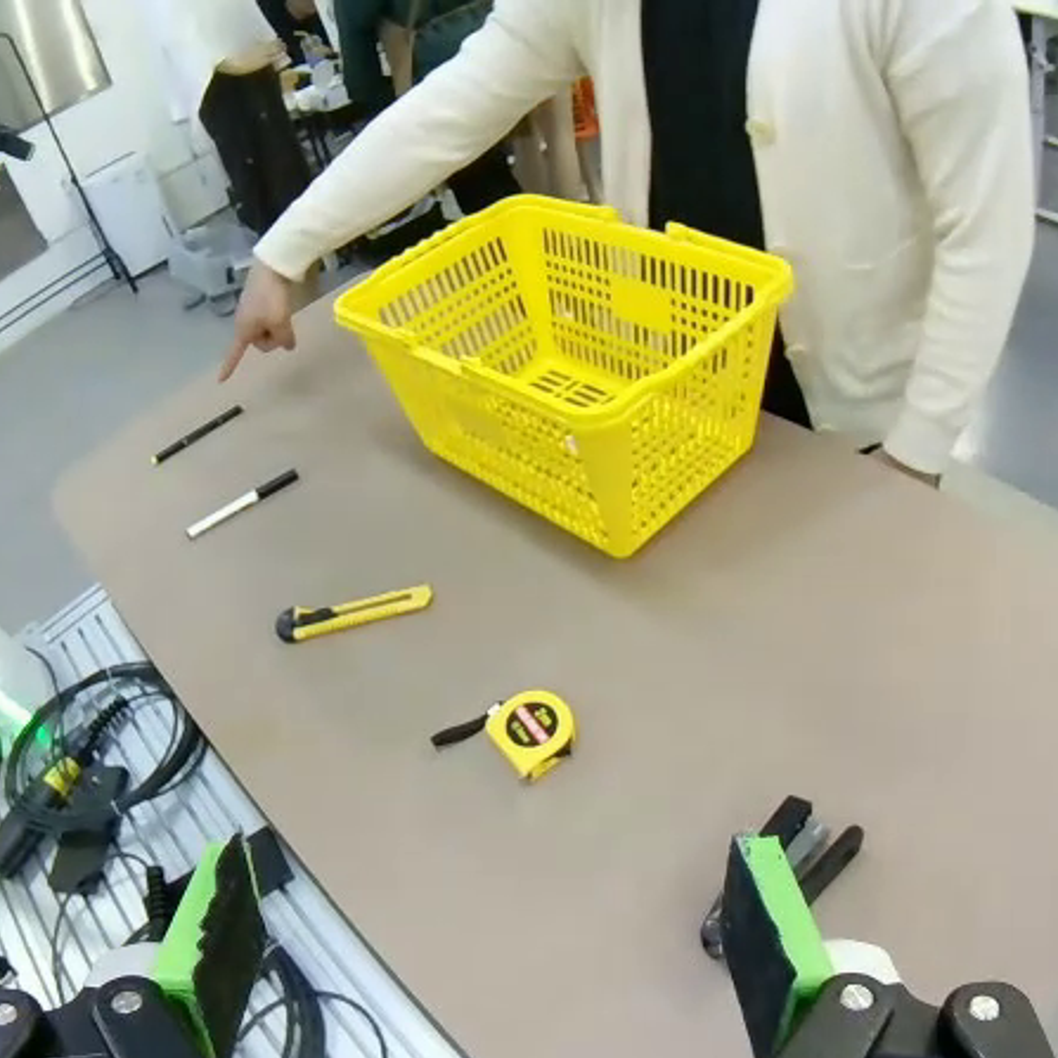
- What does the yellow basket measure across?
- 15.5 inches
